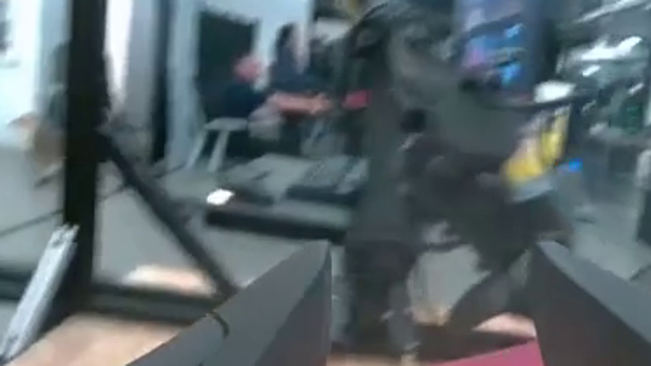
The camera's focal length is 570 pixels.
So is pixel (11, 211) further from the camera than 7 feet, would you say? Answer yes or no. yes
Tell me the distance from the viewpoint to pixel (281, 332). (Unit: feet) Just the number. 0.2
How far away from the viewer does pixel (143, 35) sit in feet? Just the number. 14.3
how far away is pixel (11, 79) from the camera in this shot
(Unit: feet) Just the number. 14.8
How far into the scene is pixel (644, 53), counting from the camera in feet? Just the number. 13.7
distance camera pixel (632, 187)
(Unit: feet) Just the number. 14.1
how far pixel (306, 190) from pixel (281, 332)
(Unit: feet) Just the number. 3.6
Please estimate how far pixel (143, 35) lies from pixel (632, 187). (Unit: feet) Just the number. 13.0
